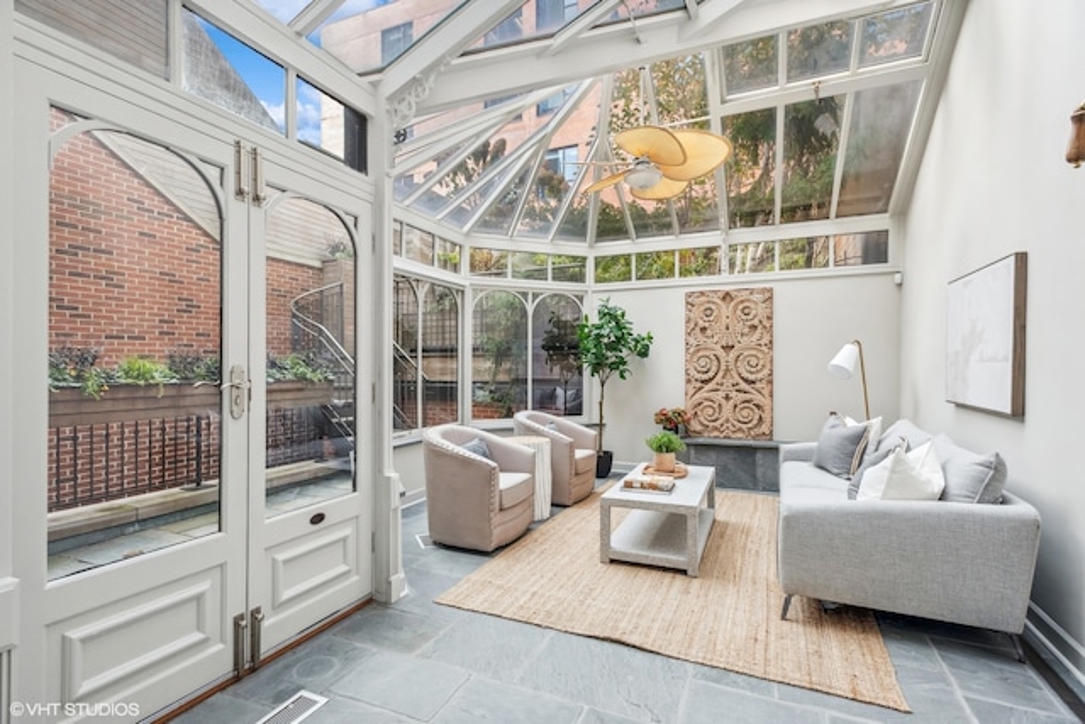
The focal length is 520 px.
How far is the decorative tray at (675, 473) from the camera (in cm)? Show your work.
Opposite edges: (642, 470), (688, 471)
True size ≈ 37.1 cm
Apparent size = sqrt((688 - 642)^2 + (471 - 470)^2) = 46 px
Distance = focal length * true size / apparent size = 520 * 37.1 / 46 = 419.4 cm
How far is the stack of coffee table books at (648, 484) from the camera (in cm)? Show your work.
Opposite edges: (622, 482), (675, 485)
True size ≈ 36.9 cm
Apparent size = sqrt((675 - 622)^2 + (485 - 482)^2) = 53 px
Distance = focal length * true size / apparent size = 520 * 36.9 / 53 = 362.0 cm
